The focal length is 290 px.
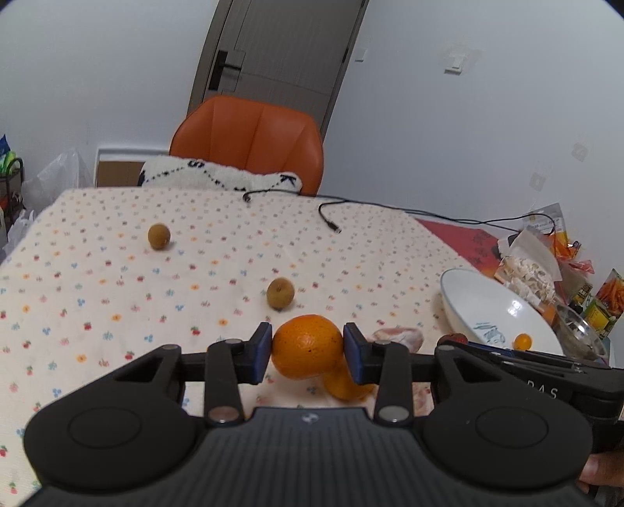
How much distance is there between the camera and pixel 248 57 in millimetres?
1315

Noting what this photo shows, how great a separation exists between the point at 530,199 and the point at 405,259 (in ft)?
2.351

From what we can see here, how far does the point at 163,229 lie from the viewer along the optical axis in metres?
0.279

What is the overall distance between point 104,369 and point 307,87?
183.5 centimetres

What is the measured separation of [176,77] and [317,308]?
156.7 centimetres

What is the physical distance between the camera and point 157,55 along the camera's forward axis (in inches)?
42.66

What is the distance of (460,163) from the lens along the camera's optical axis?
1012 millimetres

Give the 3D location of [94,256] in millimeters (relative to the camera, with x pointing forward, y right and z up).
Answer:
(238, -220, 4)

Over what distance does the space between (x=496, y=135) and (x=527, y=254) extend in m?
0.656

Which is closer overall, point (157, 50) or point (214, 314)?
point (214, 314)

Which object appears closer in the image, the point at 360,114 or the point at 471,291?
the point at 471,291

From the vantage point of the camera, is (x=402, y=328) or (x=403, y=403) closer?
(x=403, y=403)

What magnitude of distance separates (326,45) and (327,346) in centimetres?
190.9

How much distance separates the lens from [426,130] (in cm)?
114.1

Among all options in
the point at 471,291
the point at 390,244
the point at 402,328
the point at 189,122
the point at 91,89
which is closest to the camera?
the point at 402,328

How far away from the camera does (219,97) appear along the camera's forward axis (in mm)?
823

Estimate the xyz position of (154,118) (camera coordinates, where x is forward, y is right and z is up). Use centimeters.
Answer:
(128.6, -84.9, 77.5)

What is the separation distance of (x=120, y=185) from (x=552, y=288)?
1.798 m

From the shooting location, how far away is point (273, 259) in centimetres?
33.5

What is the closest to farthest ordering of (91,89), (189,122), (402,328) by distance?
(402,328), (189,122), (91,89)

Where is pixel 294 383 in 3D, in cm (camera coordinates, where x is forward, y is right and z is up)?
(19.7, -1.1, -8.9)

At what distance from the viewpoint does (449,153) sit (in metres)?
1.056

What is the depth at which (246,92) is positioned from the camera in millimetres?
1438
